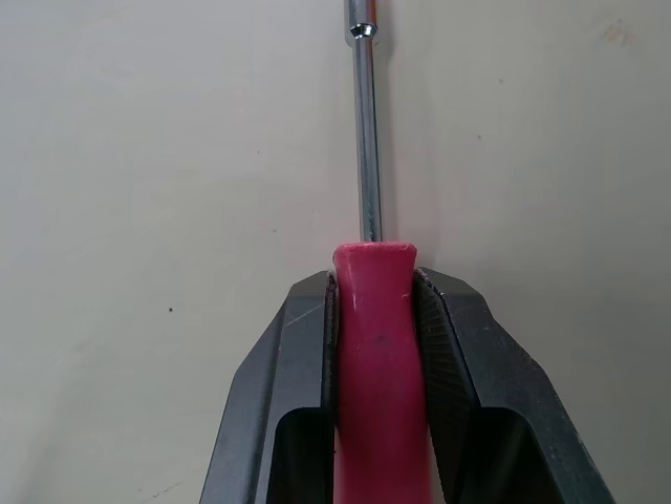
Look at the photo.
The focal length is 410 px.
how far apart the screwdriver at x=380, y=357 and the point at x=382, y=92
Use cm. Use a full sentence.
Measured in 3D, the distance from the screwdriver at x=380, y=357 to the point at x=382, y=92 is 7.2cm.
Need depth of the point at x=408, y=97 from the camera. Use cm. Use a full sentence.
The camera sees the point at x=408, y=97 at a depth of 11.4cm.
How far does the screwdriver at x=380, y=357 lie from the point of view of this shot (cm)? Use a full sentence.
The camera sees the screwdriver at x=380, y=357 at a depth of 8.1cm.
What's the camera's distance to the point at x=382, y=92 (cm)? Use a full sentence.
Looking through the camera, the point at x=382, y=92 is about 11.4cm away.
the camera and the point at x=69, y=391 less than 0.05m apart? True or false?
False
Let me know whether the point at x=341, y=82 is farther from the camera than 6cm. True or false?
True
